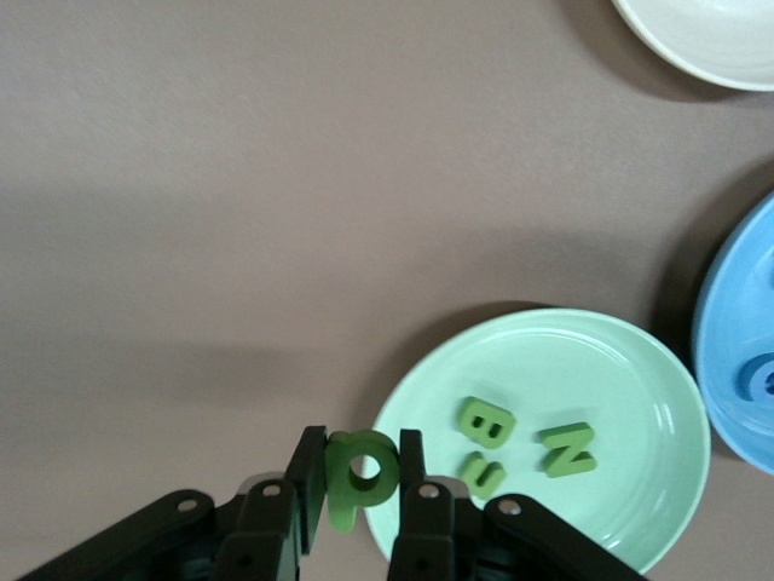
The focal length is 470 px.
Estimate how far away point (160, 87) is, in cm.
22.7
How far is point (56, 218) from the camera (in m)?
0.239
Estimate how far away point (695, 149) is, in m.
0.249
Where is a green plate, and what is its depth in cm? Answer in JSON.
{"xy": [552, 366], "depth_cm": 26.9}
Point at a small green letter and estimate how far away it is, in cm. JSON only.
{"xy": [487, 424], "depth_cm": 26.7}
